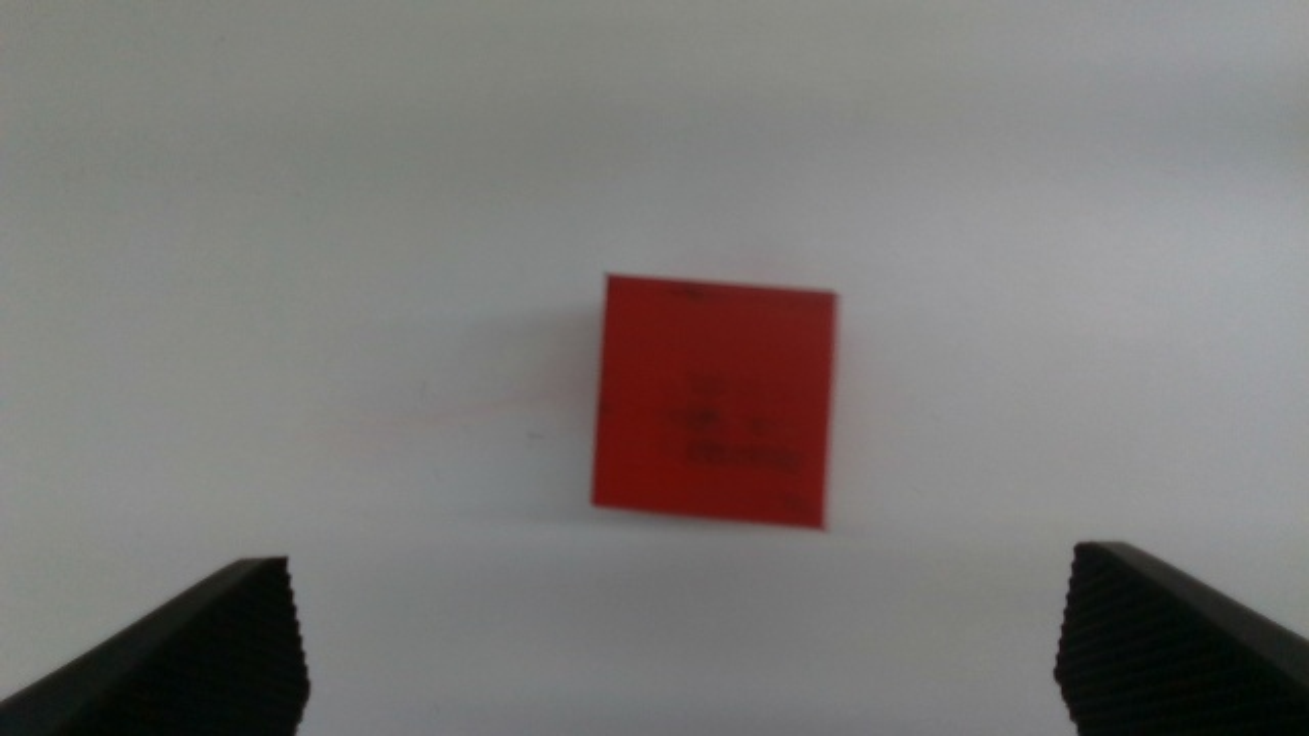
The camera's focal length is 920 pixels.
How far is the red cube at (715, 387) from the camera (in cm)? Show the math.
True span ≈ 5.0 cm
Opposite edges: (707, 517), (723, 282)
Span in pixels = √((723 − 707)² + (517 − 282)²) = 236 px
Depth = focal length × true span / span in pixels = 920 × 5.0 / 236 = 19.5 cm
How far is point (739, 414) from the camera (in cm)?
19.6
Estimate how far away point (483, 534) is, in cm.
25.4
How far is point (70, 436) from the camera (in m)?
0.266
